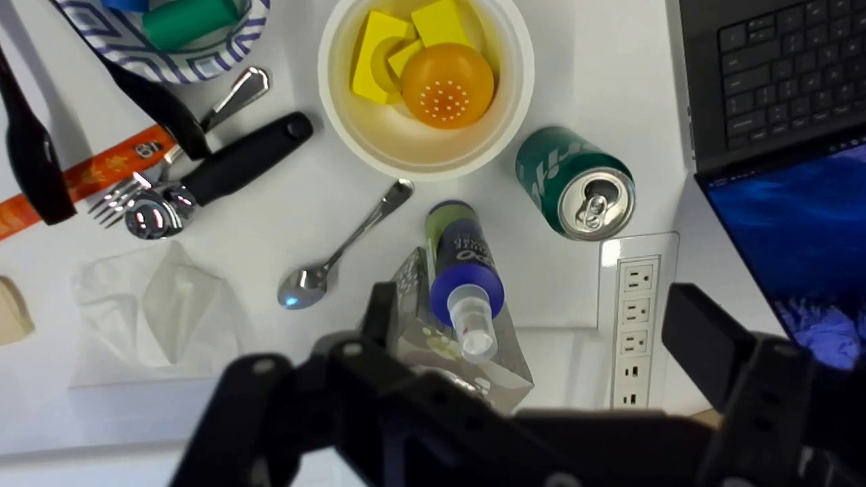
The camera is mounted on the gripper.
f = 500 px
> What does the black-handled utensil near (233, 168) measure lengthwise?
11.6 centimeters
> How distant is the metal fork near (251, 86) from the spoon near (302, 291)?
18.7 centimeters
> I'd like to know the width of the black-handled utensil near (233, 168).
3.2 centimeters
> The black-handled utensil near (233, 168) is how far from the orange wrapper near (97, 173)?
12.6 centimeters
